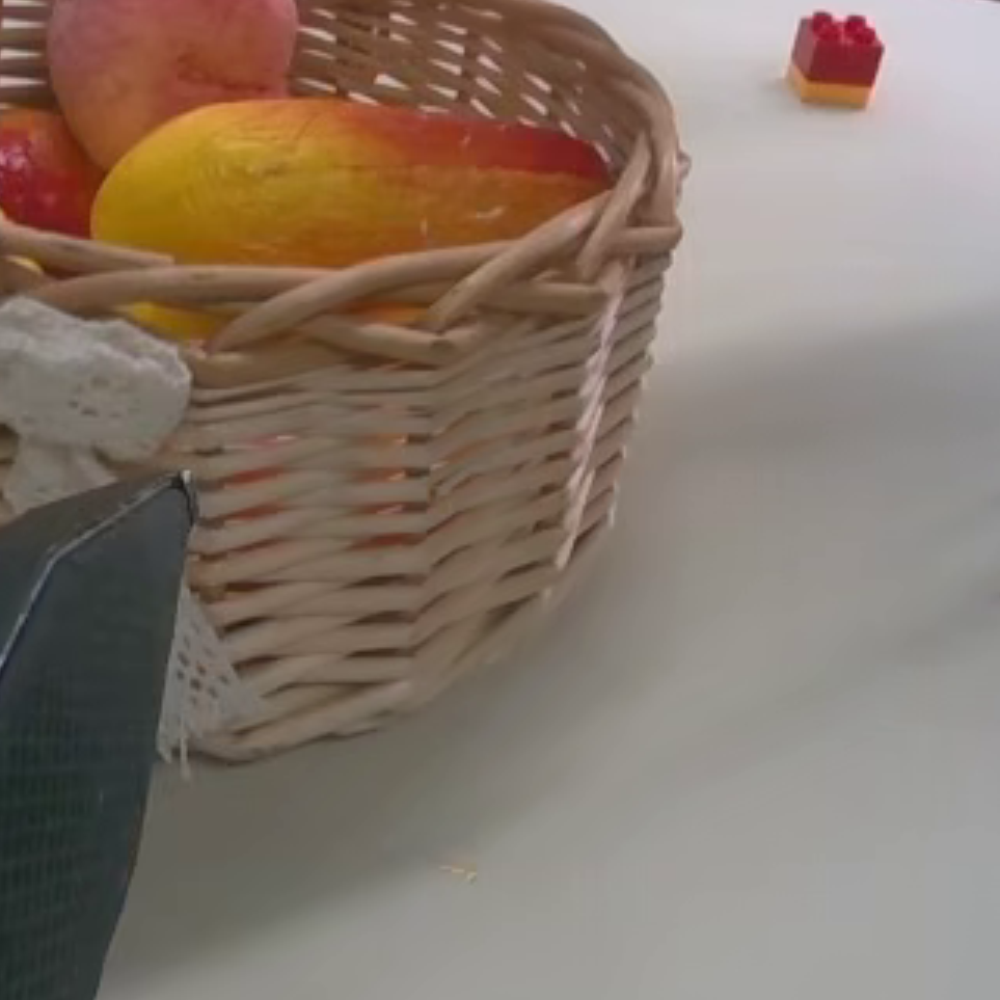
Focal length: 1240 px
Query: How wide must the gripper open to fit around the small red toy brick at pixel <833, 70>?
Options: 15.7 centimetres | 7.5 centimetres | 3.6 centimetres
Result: 3.6 centimetres
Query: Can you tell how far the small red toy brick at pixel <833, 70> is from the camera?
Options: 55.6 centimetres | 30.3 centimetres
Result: 55.6 centimetres
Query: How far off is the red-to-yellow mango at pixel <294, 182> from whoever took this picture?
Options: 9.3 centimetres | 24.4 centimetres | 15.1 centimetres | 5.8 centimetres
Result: 24.4 centimetres
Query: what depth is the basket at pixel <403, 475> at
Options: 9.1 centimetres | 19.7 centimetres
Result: 19.7 centimetres
